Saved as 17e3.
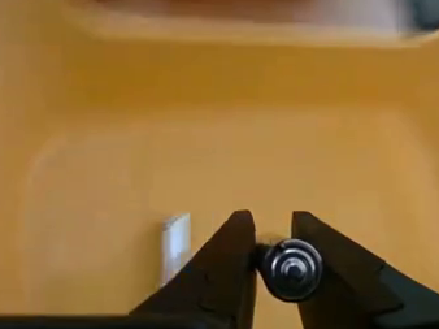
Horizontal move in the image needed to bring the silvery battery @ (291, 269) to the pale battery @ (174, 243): left.
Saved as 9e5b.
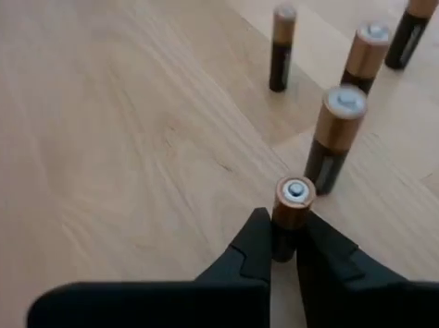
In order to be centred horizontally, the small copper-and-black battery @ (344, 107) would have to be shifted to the left.
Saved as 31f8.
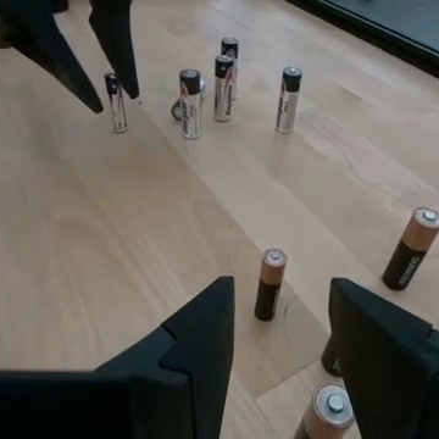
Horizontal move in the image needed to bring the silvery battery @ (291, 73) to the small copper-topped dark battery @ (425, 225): right.
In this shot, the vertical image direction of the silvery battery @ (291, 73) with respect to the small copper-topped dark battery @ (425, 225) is up.
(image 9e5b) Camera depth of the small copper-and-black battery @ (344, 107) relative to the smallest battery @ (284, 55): closer.
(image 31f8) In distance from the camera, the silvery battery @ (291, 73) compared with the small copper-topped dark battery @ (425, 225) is farther.
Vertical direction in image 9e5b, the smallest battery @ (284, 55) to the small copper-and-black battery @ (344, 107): down.
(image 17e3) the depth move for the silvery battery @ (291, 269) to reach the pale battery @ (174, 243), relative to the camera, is farther
